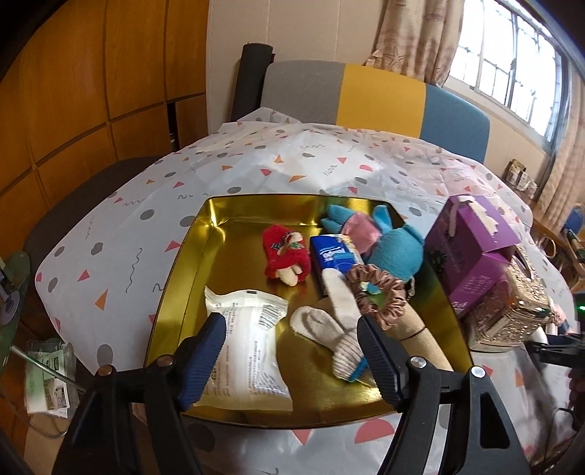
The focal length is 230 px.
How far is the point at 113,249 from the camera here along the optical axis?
293 millimetres

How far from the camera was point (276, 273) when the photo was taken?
0.240m

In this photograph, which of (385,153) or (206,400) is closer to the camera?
(206,400)

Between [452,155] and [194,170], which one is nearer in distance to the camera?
[194,170]

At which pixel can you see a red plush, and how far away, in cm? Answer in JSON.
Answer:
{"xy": [287, 254], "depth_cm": 23.8}

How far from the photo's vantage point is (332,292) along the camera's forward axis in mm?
208

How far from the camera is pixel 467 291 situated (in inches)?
7.38

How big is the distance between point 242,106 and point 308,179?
2.936 feet

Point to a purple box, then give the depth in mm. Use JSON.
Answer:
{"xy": [472, 256], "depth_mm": 169}

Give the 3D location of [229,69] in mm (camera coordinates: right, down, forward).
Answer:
(-379, -1154, 1003)

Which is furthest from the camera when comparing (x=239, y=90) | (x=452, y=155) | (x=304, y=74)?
(x=239, y=90)

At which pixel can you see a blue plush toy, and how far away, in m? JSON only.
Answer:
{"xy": [391, 245], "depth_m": 0.232}

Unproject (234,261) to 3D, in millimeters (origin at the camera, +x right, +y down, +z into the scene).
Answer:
(-73, 8, 284)

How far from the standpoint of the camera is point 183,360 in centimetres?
7.1

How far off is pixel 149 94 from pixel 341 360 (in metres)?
1.268

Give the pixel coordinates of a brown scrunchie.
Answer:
(380, 292)

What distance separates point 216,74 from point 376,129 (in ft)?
3.498

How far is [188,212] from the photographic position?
36.7 cm

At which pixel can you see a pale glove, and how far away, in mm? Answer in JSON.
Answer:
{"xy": [329, 329], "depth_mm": 190}

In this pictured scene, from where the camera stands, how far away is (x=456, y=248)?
19.6 cm

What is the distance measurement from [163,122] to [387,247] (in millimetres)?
1244

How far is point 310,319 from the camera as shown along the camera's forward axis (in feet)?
0.670

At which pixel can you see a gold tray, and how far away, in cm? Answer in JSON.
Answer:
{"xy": [190, 270], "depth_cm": 25.0}
